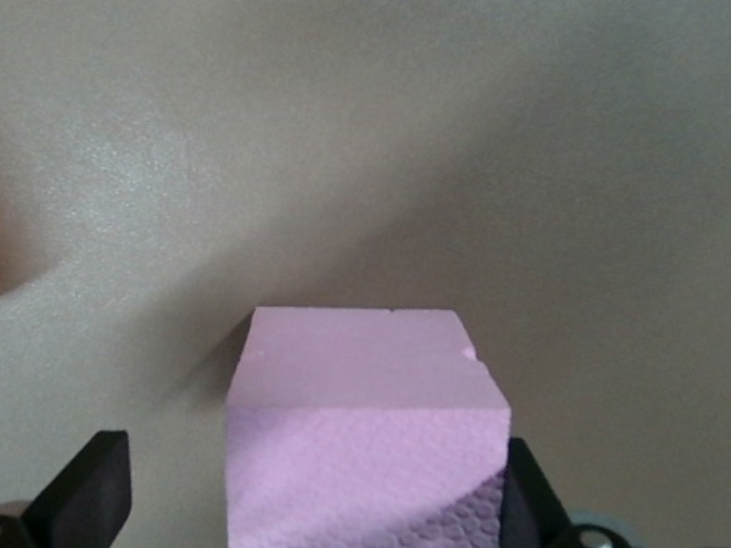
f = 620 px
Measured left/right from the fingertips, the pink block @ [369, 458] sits 0.014 metres to the right.
